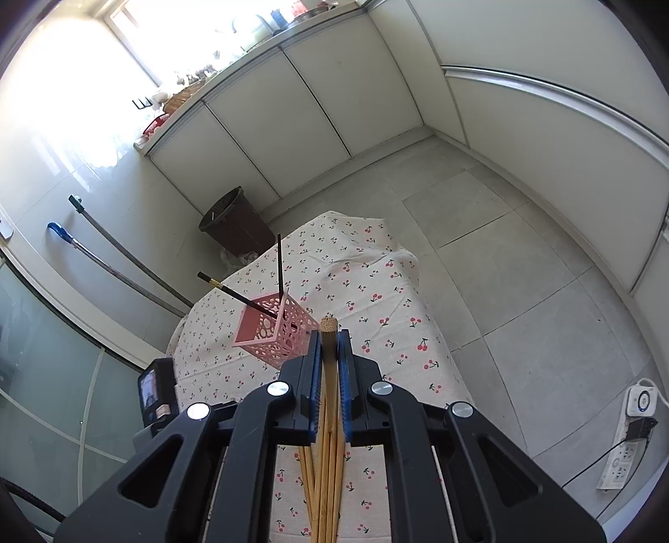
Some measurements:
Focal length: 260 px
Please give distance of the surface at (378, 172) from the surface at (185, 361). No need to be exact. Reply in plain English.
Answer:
It comes to 108 cm.
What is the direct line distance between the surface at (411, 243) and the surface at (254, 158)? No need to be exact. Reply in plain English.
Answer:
I'd say 81 cm.
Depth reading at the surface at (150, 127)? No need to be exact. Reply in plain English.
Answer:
Its depth is about 91 cm.
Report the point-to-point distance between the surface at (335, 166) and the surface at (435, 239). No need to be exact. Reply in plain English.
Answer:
The distance is about 69 cm.
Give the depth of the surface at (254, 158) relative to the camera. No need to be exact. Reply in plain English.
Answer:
The camera is 108 cm from the surface at (254, 158).
